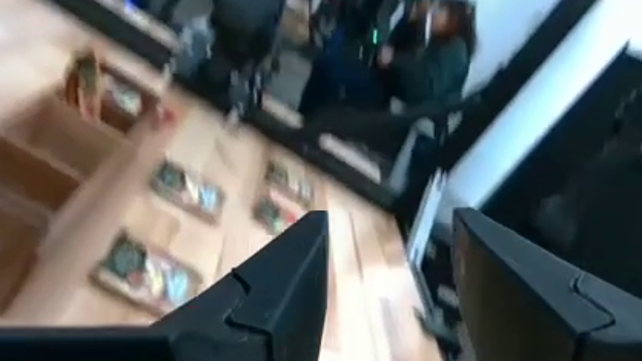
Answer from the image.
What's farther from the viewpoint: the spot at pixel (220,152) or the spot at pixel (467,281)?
The spot at pixel (220,152).
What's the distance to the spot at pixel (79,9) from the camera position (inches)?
It's about 26.0 in away.
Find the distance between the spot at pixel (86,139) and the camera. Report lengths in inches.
Depth: 16.1 in.
